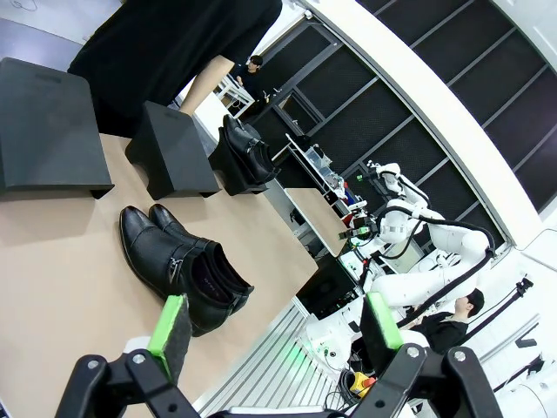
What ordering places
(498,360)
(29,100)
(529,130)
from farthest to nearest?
(529,130)
(498,360)
(29,100)

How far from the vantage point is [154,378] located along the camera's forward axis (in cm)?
8.8

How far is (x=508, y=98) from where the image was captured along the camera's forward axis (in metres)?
3.176

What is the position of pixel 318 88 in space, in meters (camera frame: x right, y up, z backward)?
(0.576, 1.803, -4.279)

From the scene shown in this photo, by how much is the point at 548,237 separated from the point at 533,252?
0.301m

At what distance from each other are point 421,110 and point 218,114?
3.160 metres

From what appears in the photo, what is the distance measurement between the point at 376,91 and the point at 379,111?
27.8 cm

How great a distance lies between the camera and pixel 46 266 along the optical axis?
1.165 ft

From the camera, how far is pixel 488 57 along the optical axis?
320.4cm

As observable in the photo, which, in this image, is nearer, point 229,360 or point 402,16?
point 229,360

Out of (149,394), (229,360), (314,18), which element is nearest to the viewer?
(149,394)

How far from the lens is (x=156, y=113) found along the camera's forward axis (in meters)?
0.720

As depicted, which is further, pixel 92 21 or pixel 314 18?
pixel 314 18

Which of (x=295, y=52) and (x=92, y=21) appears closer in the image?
(x=92, y=21)

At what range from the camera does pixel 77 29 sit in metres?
2.276

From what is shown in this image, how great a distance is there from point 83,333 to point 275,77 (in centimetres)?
464.0

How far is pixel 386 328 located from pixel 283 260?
930mm

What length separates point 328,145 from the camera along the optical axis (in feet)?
14.501

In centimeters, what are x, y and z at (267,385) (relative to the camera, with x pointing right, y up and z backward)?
(-2.8, -45.7, -75.9)

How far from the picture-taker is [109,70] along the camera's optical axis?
71.2cm

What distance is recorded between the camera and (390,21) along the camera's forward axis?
142.96 inches

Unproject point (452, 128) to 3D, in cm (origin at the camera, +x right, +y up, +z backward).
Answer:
(228.6, 111.5, -359.0)

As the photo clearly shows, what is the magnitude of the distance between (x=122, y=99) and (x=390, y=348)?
2.935 ft
